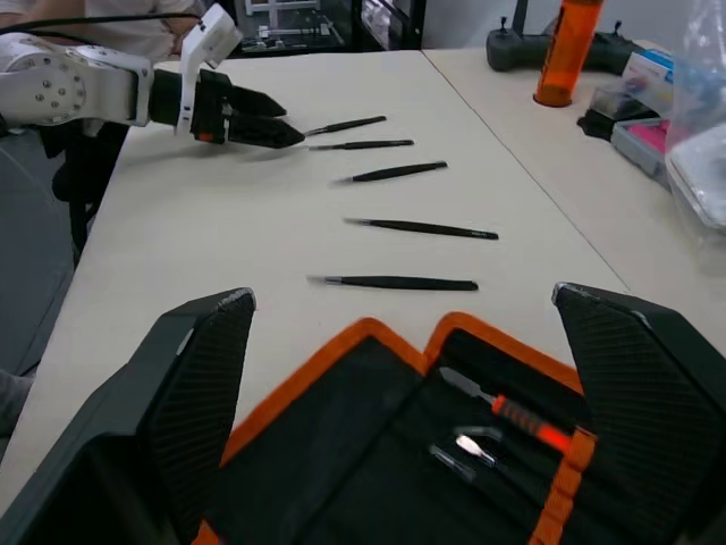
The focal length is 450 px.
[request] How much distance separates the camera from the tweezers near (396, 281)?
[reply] Around 12.6 inches
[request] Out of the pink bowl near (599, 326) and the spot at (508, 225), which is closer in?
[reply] No pink bowl visible
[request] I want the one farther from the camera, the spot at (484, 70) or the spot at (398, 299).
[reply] The spot at (484, 70)
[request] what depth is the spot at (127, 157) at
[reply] Around 17.2 inches
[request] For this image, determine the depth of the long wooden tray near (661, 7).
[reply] Not visible
